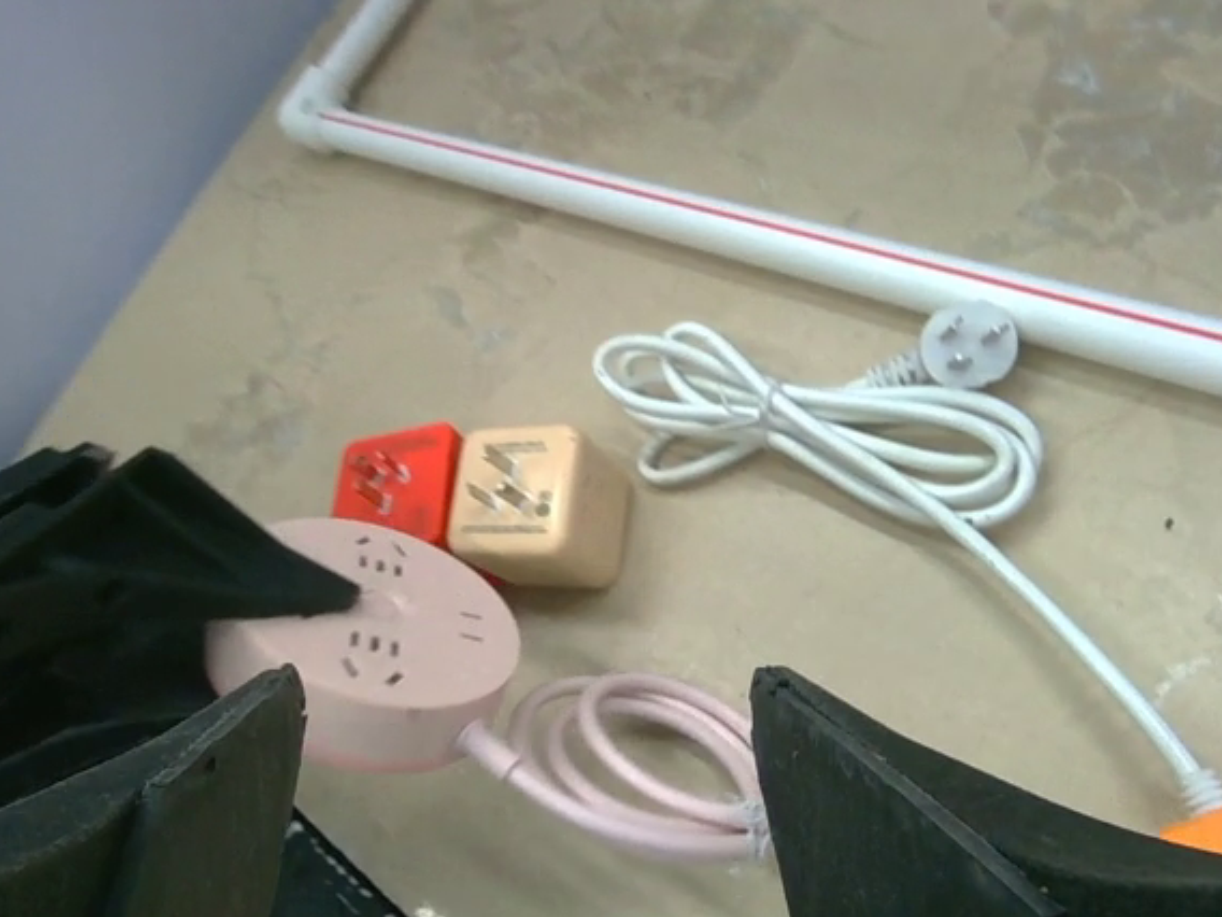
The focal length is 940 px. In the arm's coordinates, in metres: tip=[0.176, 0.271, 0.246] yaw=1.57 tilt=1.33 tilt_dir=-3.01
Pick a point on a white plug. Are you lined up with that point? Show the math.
White plug: pixel (969, 334)
Going straight down, the gripper lands at: (831, 871)
Gap right in the picture ≈ 0.085 m
Gap up in the picture ≈ 0.183 m
Picture right, in the arm's axes = (cos(yaw), sin(yaw)) = (cos(1.57), sin(1.57)) = (0.001, 1.000)
Picture up, in the arm's axes = (-sin(yaw), cos(yaw)) = (-1.000, 0.001)
Move = gap right * picture right + gap up * picture up = 0.085 * (0.001, 1.000) + 0.183 * (-1.000, 0.001) = (-0.183, 0.085) m
New position = tip + move = (0.176, 0.271) + (-0.183, 0.085) = (-0.007, 0.356) m
Distance to move = sqrt((-0.183)^2 + 0.085^2) = 0.202 m
Lined up (within 0.02 m)? 0.202 >= 0.02, so no
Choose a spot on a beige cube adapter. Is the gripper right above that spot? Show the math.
Beige cube adapter: pixel (538, 517)
Going straight down, the gripper lands at: (831, 871)
Gap right in the picture ≈ -0.083 m
Gap up in the picture ≈ 0.131 m
Picture right, in the arm's axes = (cos(yaw), sin(yaw)) = (cos(1.57), sin(1.57)) = (0.001, 1.000)
Picture up, in the arm's axes = (-sin(yaw), cos(yaw)) = (-1.000, 0.001)
Move = gap right * picture right + gap up * picture up = -0.083 * (0.001, 1.000) + 0.131 * (-1.000, 0.001) = (-0.131, -0.083) m
New position = tip + move = (0.176, 0.271) + (-0.131, -0.083) = (0.045, 0.188) m
Distance to move = sqrt((-0.131)^2 + (-0.083)^2) = 0.155 m
Lined up (within 0.02 m)? 0.155 >= 0.02, so no
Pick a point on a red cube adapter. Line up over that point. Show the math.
Red cube adapter: pixel (399, 468)
Going straight down, the gripper lands at: (831, 871)
Gap right in the picture ≈ -0.150 m
Gap up in the picture ≈ 0.171 m
Picture right, in the arm's axes = (cos(yaw), sin(yaw)) = (cos(1.57), sin(1.57)) = (0.001, 1.000)
Picture up, in the arm's axes = (-sin(yaw), cos(yaw)) = (-1.000, 0.001)
Move = gap right * picture right + gap up * picture up = -0.150 * (0.001, 1.000) + 0.171 * (-1.000, 0.001) = (-0.171, -0.150) m
New position = tip + move = (0.176, 0.271) + (-0.171, -0.150) = (0.005, 0.121) m
Distance to move = sqrt((-0.171)^2 + (-0.150)^2) = 0.227 m
Lined up already (within 0.02 m)? 0.227 >= 0.02, so no
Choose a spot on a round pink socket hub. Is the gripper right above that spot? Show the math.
Round pink socket hub: pixel (405, 661)
Going straight down, the gripper lands at: (831, 871)
Gap right in the picture ≈ -0.094 m
Gap up in the picture ≈ 0.052 m
Picture right, in the arm's axes = (cos(yaw), sin(yaw)) = (cos(1.57), sin(1.57)) = (0.001, 1.000)
Picture up, in the arm's axes = (-sin(yaw), cos(yaw)) = (-1.000, 0.001)
Move = gap right * picture right + gap up * picture up = -0.094 * (0.001, 1.000) + 0.052 * (-1.000, 0.001) = (-0.052, -0.094) m
New position = tip + move = (0.176, 0.271) + (-0.052, -0.094) = (0.124, 0.177) m
Distance to move = sqrt((-0.052)^2 + (-0.094)^2) = 0.107 m
Lined up (within 0.02 m)? 0.107 >= 0.02, so no
